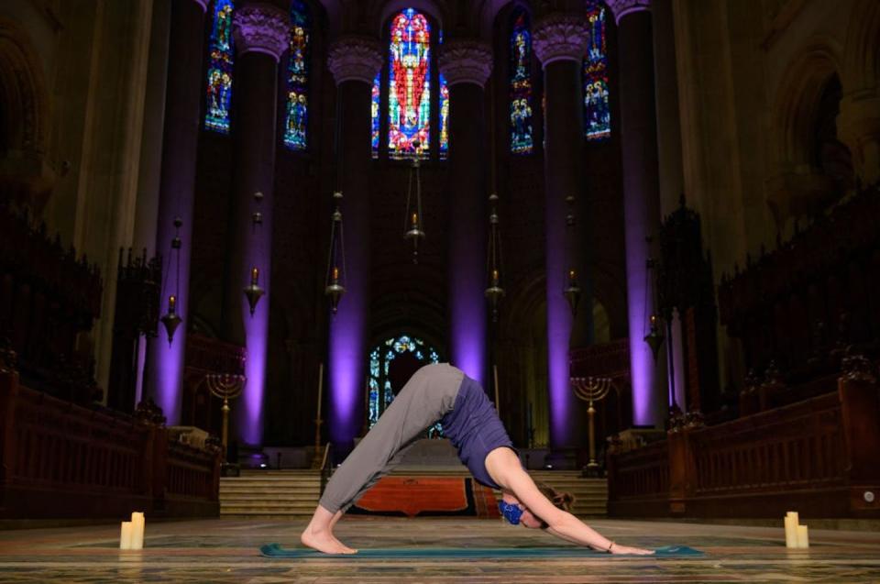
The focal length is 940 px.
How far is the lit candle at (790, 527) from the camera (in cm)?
396.7
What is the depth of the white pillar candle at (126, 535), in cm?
395.1
